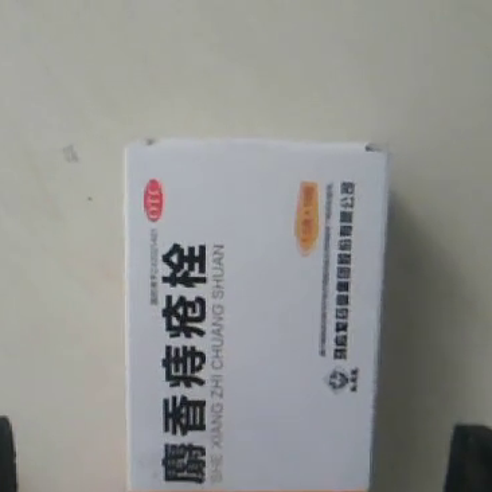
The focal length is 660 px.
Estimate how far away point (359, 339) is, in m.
0.151
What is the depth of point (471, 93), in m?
0.174
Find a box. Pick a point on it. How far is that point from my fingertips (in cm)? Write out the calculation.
Where the fingertips would meet: at (242, 469), depth ≈ 12.0 cm
Box: at (254, 238), depth ≈ 14.5 cm
Forward = object depth - fingertip depth = 14.5 - 12.0 = 2.5 cm
Right of the fingertips ≈ 0.3 cm
Down from the fingertips ≈ -4.4 cm
Distance = √(forward² + right² + down²) = √(2.5² + 0.3² + (-4.4)²) = 5.1 cm
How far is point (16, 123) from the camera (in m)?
0.168
